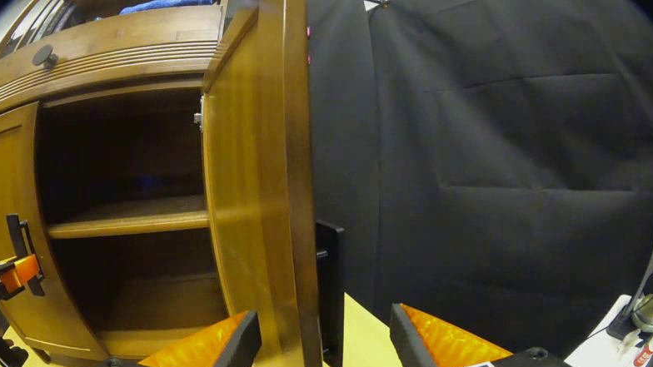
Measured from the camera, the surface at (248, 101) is 6.1 inches away.
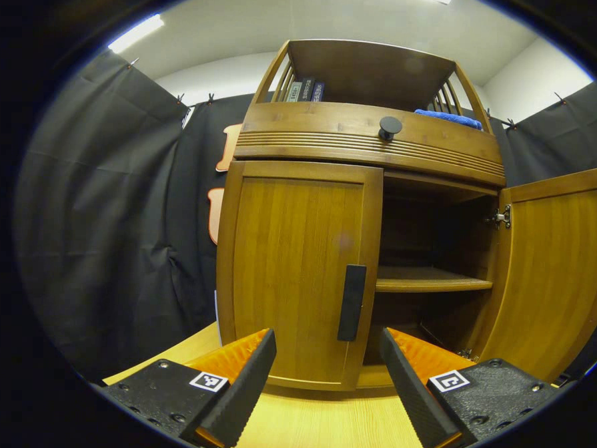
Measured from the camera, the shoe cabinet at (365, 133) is 13.0 inches away.
